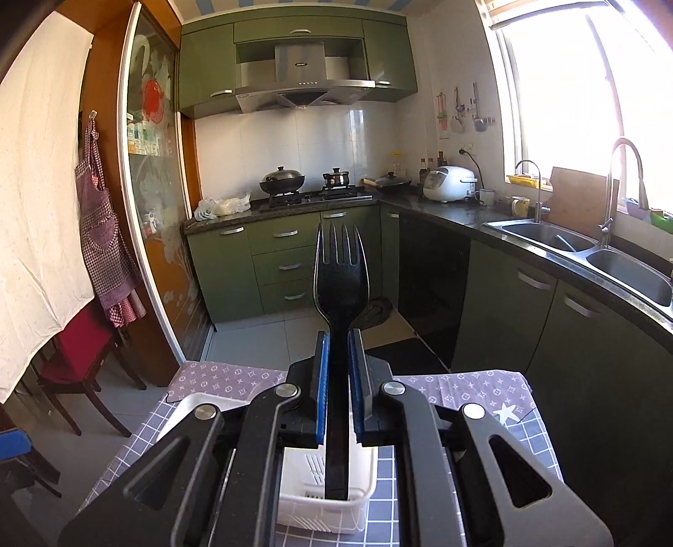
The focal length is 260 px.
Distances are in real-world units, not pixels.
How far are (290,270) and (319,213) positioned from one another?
42.0cm

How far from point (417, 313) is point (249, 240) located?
1114 mm

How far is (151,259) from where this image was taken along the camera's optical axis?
102.0 centimetres

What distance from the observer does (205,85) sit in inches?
48.48

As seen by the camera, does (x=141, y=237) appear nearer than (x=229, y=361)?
Yes

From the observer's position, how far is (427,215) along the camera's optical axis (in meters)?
1.123

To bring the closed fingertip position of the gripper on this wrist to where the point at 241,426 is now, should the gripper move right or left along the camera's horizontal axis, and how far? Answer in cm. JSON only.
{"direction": "left", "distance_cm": 3.0}

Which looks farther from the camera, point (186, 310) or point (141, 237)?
point (186, 310)

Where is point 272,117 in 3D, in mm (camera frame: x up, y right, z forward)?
(1282, -494, 1746)

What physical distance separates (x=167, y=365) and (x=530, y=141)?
93.56 inches

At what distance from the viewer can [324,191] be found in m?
1.836

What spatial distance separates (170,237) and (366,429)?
5.064 ft

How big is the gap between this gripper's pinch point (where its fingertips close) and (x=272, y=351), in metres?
1.543

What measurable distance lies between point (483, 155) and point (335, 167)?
3.876ft

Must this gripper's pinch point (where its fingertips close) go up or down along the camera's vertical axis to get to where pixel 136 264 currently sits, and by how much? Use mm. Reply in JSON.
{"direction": "up", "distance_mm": 96}

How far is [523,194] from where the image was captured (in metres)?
1.065

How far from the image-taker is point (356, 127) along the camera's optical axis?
6.303 feet

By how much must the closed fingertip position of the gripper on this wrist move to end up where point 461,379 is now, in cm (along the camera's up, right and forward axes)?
(-12.0, 19.5, 21.3)

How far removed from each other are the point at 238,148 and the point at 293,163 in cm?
46.9

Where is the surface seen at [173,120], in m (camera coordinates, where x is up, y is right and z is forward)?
(1.048, -1.076, 1.250)

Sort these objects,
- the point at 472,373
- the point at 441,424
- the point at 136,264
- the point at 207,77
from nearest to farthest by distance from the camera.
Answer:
the point at 441,424 < the point at 472,373 < the point at 136,264 < the point at 207,77

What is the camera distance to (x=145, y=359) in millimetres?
1148

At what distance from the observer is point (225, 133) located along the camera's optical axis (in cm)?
170.5

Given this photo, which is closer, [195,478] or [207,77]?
[195,478]

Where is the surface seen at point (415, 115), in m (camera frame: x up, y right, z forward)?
(1.290, 0.647, 1.706)

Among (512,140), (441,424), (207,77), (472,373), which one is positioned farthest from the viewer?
(207,77)

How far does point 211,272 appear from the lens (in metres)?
1.587
